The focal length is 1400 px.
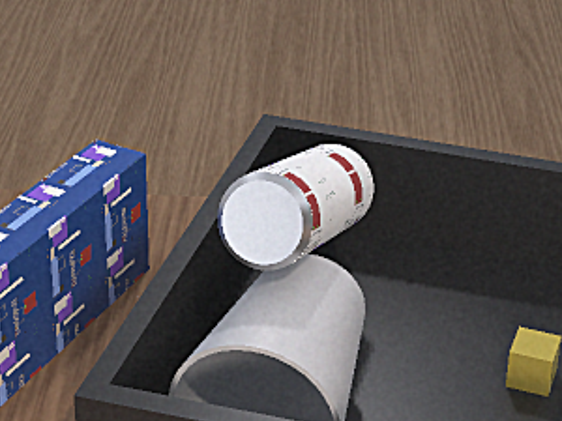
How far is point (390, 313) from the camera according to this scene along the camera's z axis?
87.4 centimetres

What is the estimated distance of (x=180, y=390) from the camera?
736 mm

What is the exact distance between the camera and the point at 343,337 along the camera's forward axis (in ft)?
2.441

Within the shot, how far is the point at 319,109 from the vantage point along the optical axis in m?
2.604

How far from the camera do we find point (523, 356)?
2.621ft
